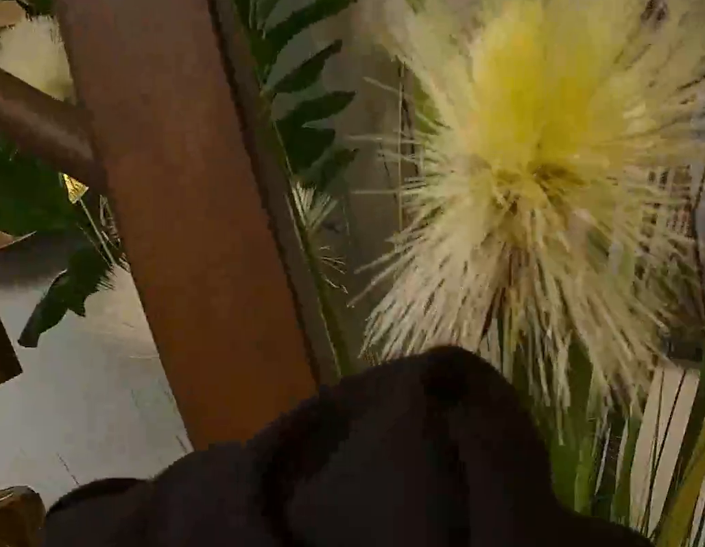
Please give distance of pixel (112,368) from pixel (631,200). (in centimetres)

around 159.2 cm

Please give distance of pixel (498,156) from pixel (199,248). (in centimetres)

around 13.5 cm

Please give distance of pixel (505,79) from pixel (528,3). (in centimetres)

around 1.8 cm

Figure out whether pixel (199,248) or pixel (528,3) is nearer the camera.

pixel (528,3)

